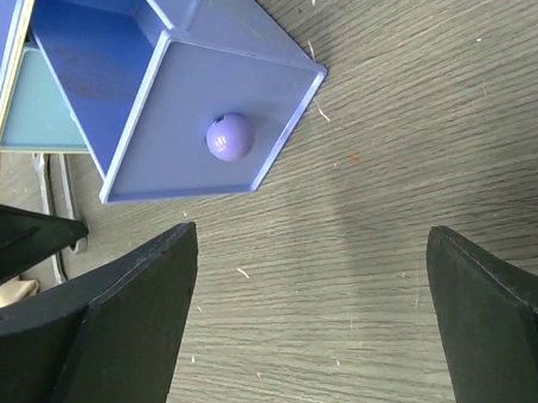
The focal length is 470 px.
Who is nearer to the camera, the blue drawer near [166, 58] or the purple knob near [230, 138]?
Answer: the blue drawer
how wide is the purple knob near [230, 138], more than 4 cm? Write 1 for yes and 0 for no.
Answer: 0
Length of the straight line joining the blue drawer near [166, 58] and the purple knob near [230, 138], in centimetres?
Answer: 4 cm
